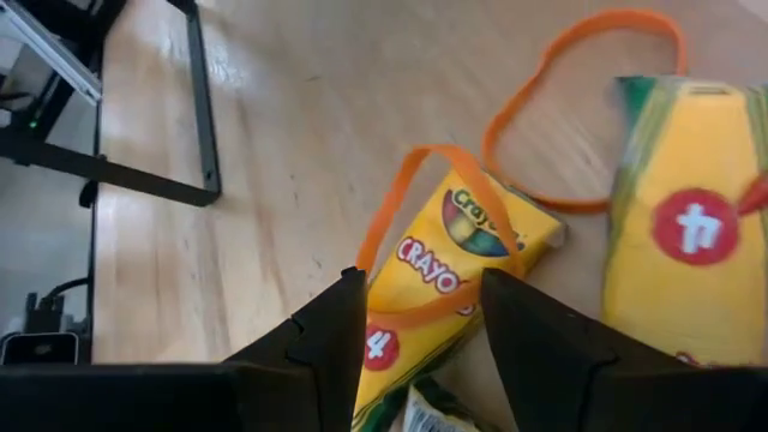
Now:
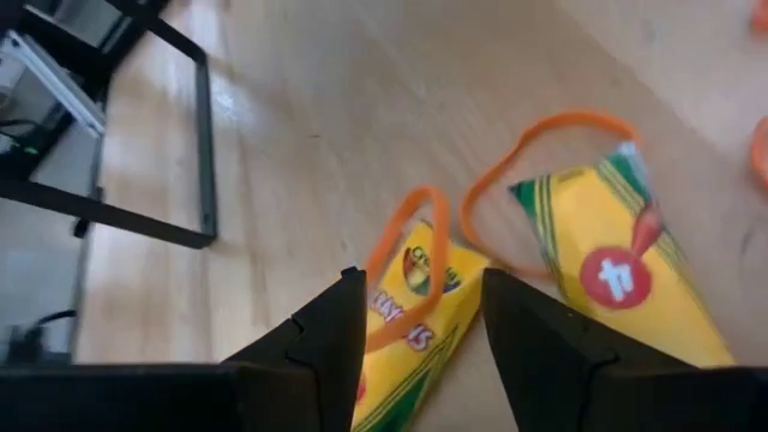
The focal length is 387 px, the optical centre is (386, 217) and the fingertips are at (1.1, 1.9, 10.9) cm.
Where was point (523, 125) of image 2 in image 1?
[550, 38]
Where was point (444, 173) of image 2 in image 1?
[461, 104]
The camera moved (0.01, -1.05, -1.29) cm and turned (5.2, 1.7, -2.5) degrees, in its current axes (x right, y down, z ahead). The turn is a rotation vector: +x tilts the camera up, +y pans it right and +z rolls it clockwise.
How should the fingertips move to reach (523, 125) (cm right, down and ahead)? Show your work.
Same point in image 1: (550, 38)
Lens distortion: small
Corrected for the turn = (550, 38) rotated by (-5.2, -1.7, 2.5) degrees = (538, 87)
Disparity in y = 87 - 125 = -38 px
Pixels from centre = 87 - 217 = -130 px
Depth = (focal length * move down - pixels from centre * move ahead) / disparity = (387 * (-1.05) - (-130) * (-1.29)) / (-38) = (-406.35 - 167.7) / (-38) = -574.05 / (-38) = 15.1 cm
Right of the camera = (x - centre x) * depth / focal length = (523 - 386) * 15.1 / 387 = 5.3 cm
Down from the camera = (y - centre y) * depth / focal length = (125 - 217) * 15.1 / 387 = -3.6 cm
From the fingertips = (right, down, depth) - fingertips = (5.3, -3.6, 15.1) - (1.1, 1.9, 10.9) = (4.2, -5.5, 4.2) cm
Between the fingers? no
